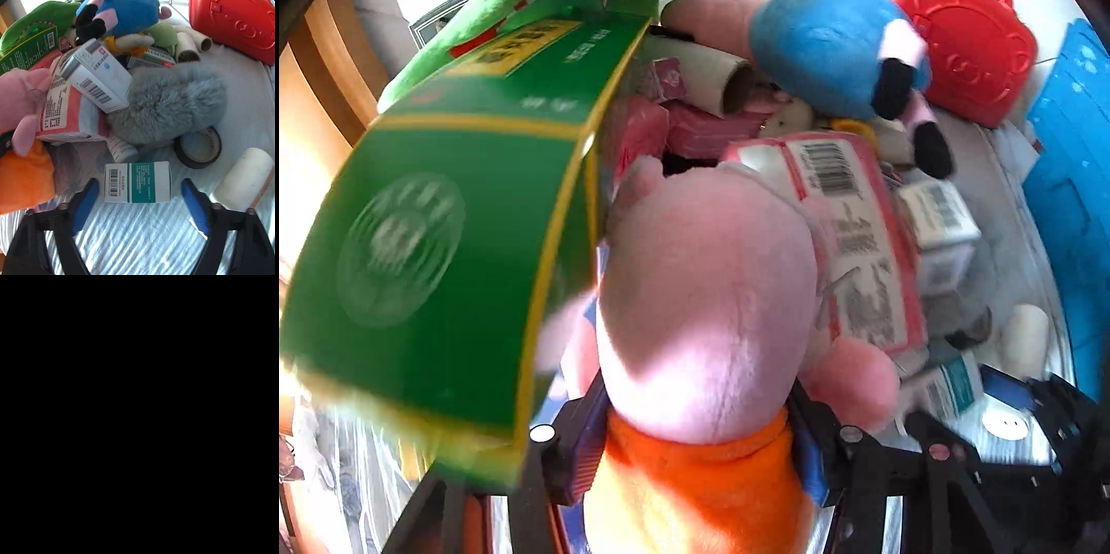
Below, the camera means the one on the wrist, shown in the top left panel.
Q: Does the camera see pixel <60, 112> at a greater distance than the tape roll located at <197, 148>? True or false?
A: false
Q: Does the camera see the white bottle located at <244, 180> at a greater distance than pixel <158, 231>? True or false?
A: false
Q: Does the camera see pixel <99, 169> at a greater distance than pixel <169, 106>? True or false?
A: true
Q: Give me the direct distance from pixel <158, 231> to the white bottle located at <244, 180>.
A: ~9.9 cm
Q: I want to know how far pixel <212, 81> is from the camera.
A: ~8.4 cm
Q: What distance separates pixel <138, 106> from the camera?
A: ~9.6 cm
